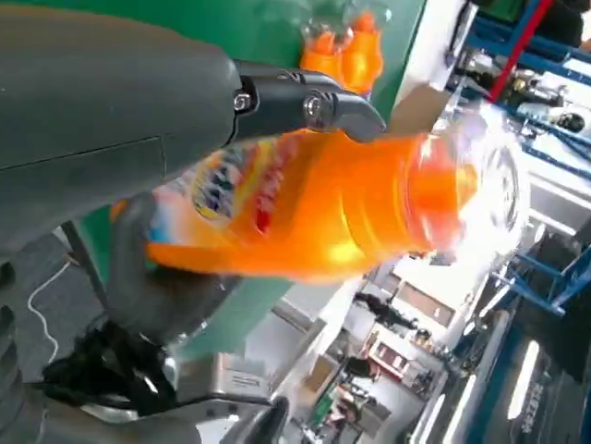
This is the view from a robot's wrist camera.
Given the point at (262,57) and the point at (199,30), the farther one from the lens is the point at (262,57).
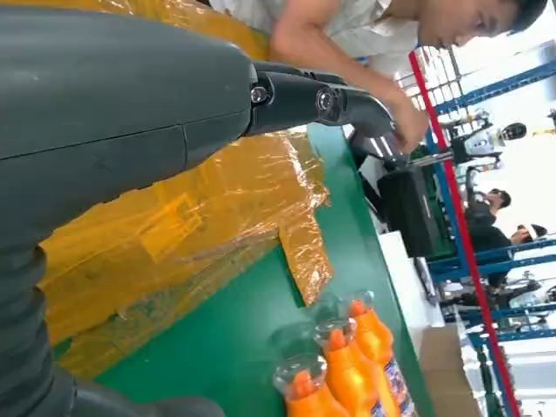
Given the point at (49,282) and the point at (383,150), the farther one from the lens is the point at (383,150).
